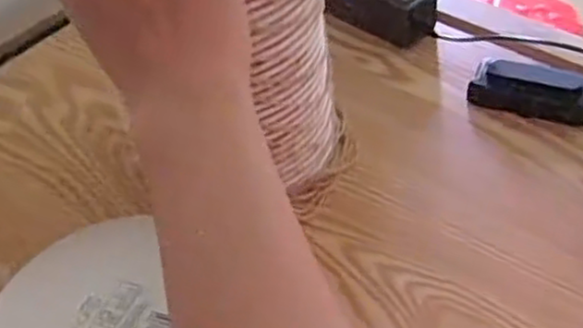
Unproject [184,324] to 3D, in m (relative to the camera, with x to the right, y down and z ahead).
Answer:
(-0.041, 0.062, 0.279)

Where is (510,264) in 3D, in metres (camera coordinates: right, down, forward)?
(0.162, 0.074, 0.510)

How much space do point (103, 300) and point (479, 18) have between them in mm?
534

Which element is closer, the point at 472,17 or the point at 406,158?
the point at 406,158

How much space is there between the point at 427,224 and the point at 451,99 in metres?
0.145

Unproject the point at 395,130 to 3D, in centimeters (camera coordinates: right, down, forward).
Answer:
(9.0, -2.9, 61.2)

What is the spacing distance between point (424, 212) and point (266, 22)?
0.195 m

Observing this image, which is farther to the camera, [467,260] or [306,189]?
[306,189]

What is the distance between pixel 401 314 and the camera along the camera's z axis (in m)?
0.483

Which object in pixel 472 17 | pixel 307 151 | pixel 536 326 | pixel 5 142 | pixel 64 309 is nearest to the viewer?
pixel 64 309

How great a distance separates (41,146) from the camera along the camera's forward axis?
0.635 metres

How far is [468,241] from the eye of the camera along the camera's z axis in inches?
20.81

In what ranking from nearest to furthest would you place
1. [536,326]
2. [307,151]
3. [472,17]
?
[536,326] < [307,151] < [472,17]

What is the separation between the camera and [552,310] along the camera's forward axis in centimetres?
47.8

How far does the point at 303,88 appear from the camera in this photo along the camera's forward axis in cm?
52.1

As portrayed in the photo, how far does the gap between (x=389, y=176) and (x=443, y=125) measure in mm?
79

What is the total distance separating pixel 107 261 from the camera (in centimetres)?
38.3

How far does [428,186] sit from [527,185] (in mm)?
81

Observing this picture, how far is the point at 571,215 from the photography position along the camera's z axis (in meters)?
0.536

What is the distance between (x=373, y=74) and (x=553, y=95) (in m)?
0.165

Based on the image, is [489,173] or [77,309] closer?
[77,309]

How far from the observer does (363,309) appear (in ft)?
1.600

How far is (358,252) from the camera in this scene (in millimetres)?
524
